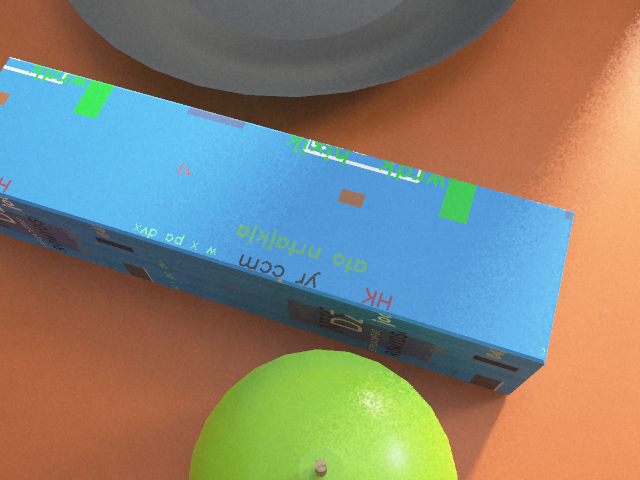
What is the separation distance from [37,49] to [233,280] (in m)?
0.145

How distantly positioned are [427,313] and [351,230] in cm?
3.2

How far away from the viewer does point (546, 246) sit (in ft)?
0.616

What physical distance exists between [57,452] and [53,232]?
68 millimetres

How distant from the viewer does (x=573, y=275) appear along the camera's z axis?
0.227 meters

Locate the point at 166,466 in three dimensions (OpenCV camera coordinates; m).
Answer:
(-0.046, 0.068, 0.203)

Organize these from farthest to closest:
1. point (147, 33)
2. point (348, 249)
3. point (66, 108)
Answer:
point (147, 33) > point (66, 108) > point (348, 249)

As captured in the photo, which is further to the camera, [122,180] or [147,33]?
[147,33]

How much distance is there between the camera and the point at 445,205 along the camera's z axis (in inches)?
7.62

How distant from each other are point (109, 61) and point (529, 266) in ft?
0.597

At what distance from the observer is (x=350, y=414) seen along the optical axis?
0.489ft

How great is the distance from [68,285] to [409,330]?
0.388ft

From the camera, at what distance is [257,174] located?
0.199 metres

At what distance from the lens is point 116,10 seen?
10.01 inches

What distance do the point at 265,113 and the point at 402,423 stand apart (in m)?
0.143

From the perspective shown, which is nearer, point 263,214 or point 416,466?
point 416,466

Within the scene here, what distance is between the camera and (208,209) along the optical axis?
194 millimetres

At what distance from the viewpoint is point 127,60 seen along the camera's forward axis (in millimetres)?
268

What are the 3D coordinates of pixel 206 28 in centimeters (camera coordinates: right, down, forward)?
(-4.5, -8.4, 26.5)

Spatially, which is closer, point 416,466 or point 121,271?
point 416,466

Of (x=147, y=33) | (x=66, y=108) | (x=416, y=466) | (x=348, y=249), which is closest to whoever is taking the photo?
(x=416, y=466)

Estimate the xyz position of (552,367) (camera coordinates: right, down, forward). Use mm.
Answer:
(74, 41, 214)

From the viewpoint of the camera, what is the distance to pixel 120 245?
202mm
